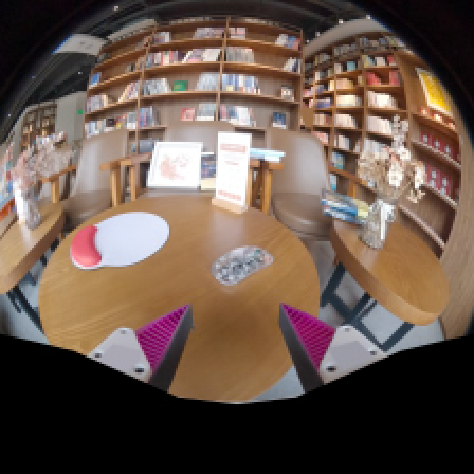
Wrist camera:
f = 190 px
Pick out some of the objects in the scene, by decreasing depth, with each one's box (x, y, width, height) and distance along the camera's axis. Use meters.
- book: [271, 112, 15, 17], 1.779 m
- book: [180, 108, 15, 13], 1.760 m
- book: [281, 85, 13, 17], 1.549 m
- book: [174, 80, 14, 11], 1.492 m
- brown leather chair: [265, 127, 67, 114], 1.112 m
- brown leather chair: [138, 121, 97, 78], 1.016 m
- white framed picture: [146, 142, 57, 46], 0.973 m
- brown leather chair: [47, 129, 82, 104], 0.895 m
- book: [322, 190, 48, 30], 0.581 m
- white sign stand: [212, 131, 40, 83], 0.479 m
- glass vase: [360, 193, 38, 57], 0.406 m
- white mouse pad: [70, 212, 99, 57], 0.366 m

